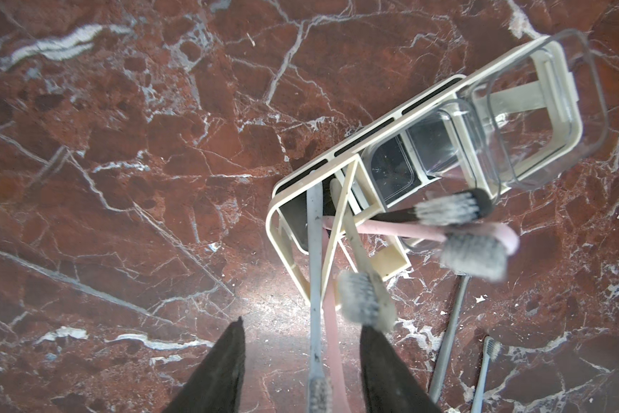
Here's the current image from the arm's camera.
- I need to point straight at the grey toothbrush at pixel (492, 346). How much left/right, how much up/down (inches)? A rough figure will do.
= 9 right / 8 down
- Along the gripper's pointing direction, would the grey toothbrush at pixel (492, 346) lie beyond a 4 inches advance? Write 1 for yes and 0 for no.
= 1
